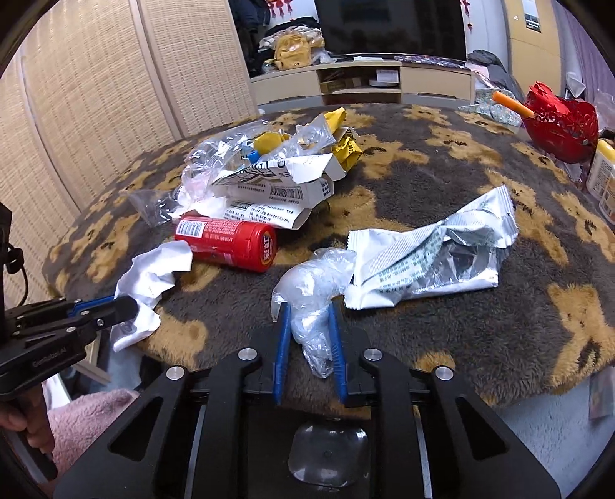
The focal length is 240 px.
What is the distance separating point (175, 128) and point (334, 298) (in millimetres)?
876

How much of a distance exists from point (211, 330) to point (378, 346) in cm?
10.5

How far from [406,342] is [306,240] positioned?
10.3cm

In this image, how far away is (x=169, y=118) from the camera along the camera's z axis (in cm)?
63.9

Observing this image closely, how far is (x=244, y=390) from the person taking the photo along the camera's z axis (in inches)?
2.50

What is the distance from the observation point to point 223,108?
84.4 cm

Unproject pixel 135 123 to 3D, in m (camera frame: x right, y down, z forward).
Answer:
(-0.591, -0.447, 0.564)

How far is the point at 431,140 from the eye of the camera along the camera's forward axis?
0.270 m

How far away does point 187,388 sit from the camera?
6.0 cm

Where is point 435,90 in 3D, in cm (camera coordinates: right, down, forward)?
(77.4, -97.8, 102.0)

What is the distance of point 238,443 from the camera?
0.042m

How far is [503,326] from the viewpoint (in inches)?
3.95

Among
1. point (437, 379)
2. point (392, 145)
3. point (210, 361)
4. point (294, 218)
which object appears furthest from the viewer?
point (392, 145)

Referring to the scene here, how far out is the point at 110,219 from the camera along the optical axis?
316 millimetres

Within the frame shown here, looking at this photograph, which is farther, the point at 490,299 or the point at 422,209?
the point at 422,209

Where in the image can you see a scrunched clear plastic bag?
(311, 292)

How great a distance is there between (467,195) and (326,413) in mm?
213

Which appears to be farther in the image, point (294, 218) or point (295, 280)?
point (294, 218)
